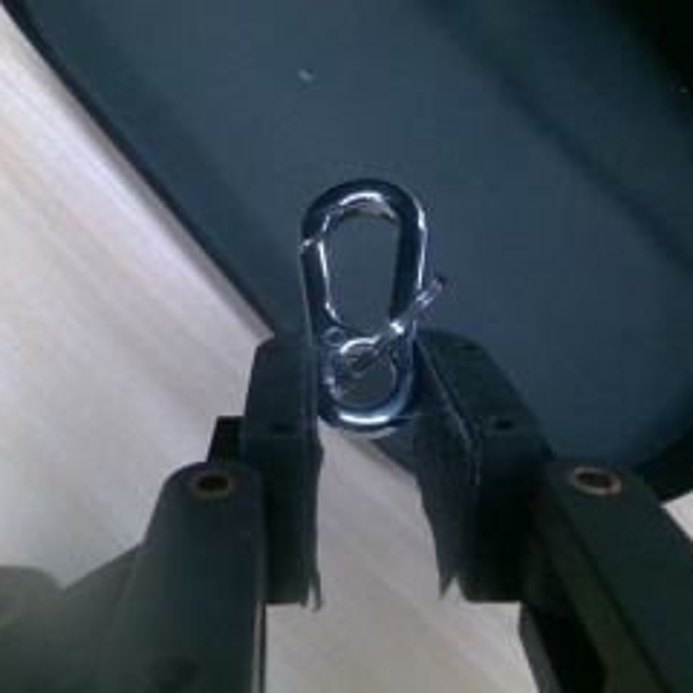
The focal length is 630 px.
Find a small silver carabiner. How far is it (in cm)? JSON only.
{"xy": [347, 350], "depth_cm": 10.4}
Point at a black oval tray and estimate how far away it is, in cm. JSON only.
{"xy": [604, 137], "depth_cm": 19.6}
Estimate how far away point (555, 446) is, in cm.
19.8
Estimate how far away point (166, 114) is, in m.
0.197
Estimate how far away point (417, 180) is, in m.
0.197
